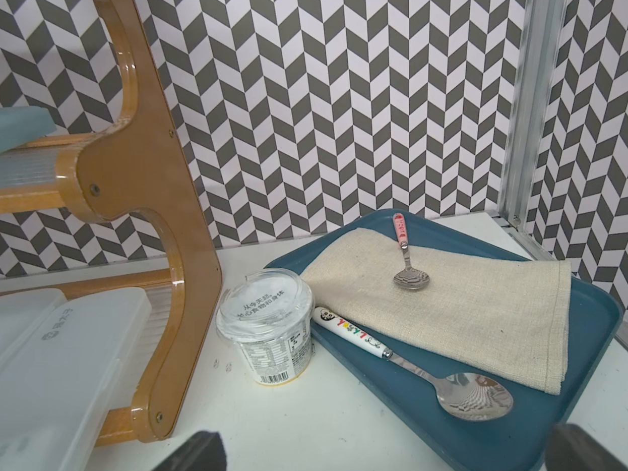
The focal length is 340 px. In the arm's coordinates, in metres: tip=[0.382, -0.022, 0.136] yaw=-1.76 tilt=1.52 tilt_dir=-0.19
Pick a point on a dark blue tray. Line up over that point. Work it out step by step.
Dark blue tray: pixel (494, 451)
Where the gripper would land: below the picture
Gap right in the picture ≈ 0.075 m
Gap up in the picture ≈ 0.063 m
Picture right, in the arm's axes = (cos(yaw), sin(yaw)) = (cos(-1.76), sin(-1.76)) = (-0.188, -0.982)
Picture up, in the arm's axes = (-sin(yaw), cos(yaw)) = (0.982, -0.188)
Move = gap right · picture right + gap up · picture up = 0.075 · (-0.188, -0.982) + 0.063 · (0.982, -0.188) = (0.048, -0.085) m
Goal = tip + move = (0.382, -0.022) + (0.048, -0.085) = (0.430, -0.107) m
Distance to move = √(0.048² + (-0.085)²) = 0.098 m
Lined up to begin with (within 0.02 m)? 0.098 ≥ 0.02, so no
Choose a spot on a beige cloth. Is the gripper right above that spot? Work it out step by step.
Beige cloth: pixel (487, 314)
Where the gripper would land: below the picture
Gap right in the picture ≈ 0.103 m
Gap up in the picture ≈ 0.162 m
Picture right, in the arm's axes = (cos(yaw), sin(yaw)) = (cos(-1.76), sin(-1.76)) = (-0.188, -0.982)
Picture up, in the arm's axes = (-sin(yaw), cos(yaw)) = (0.982, -0.188)
Move = gap right · picture right + gap up · picture up = 0.103 · (-0.188, -0.982) + 0.162 · (0.982, -0.188) = (0.140, -0.132) m
Goal = tip + move = (0.382, -0.022) + (0.140, -0.132) = (0.522, -0.154) m
Distance to move = √(0.140² + (-0.132)²) = 0.192 m
Lined up (within 0.02 m)? 0.192 ≥ 0.02, so no
